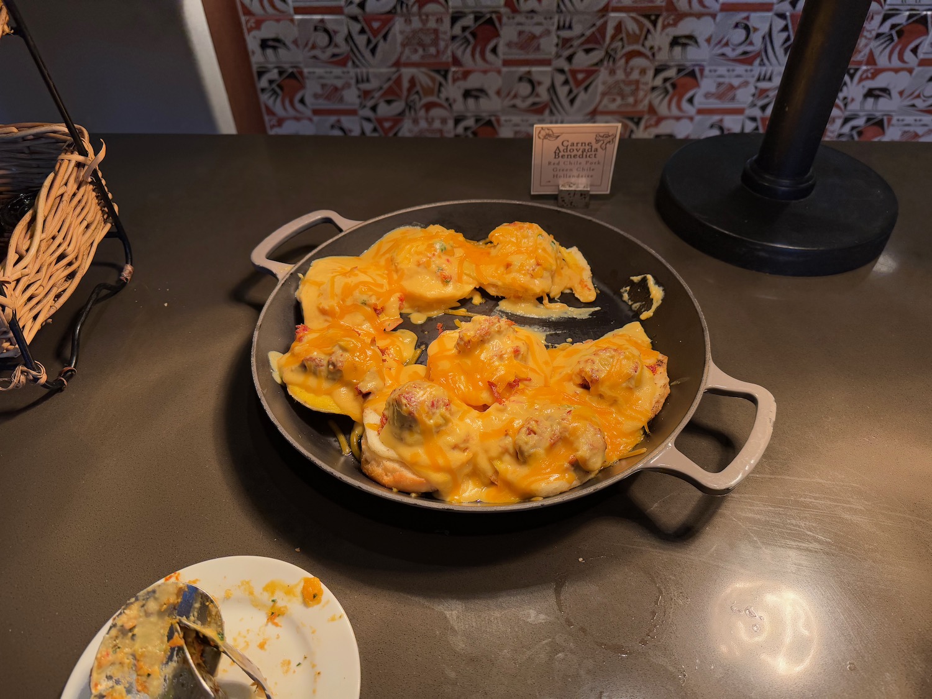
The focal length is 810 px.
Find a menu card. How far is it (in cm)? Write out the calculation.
Pixel: (573, 156)
Edge pixels: (533, 167), (617, 146)
Size in the image = sqrt((617 - 533)**2 + (167 - 146)**2) = 87 px
Physical size ~ 8.7 cm
Distance from the camera = focal length * physical size / size in the image = 810 * 8.7 / 87 = 81.0 cm
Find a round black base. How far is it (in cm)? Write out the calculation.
Pixel: (775, 223)
Edge pixels: (657, 191), (892, 228)
Size in the image = sqrt((892 - 657)**2 + (228 - 191)**2) = 238 px
Physical size ~ 23.4 cm
Distance from the camera = focal length * physical size / size in the image = 810 * 23.4 / 238 = 79.6 cm
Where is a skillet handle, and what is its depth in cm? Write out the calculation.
Pixel: (744, 456)
Edge pixels: (688, 481), (766, 389)
Size in the image = sqrt((766 - 688)**2 + (481 - 389)**2) = 121 px
Physical size ~ 8.5 cm
Distance from the camera = focal length * physical size / size in the image = 810 * 8.5 / 121 = 56.9 cm
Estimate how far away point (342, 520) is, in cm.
60.3
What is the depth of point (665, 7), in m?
0.891
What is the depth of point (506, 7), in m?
0.898
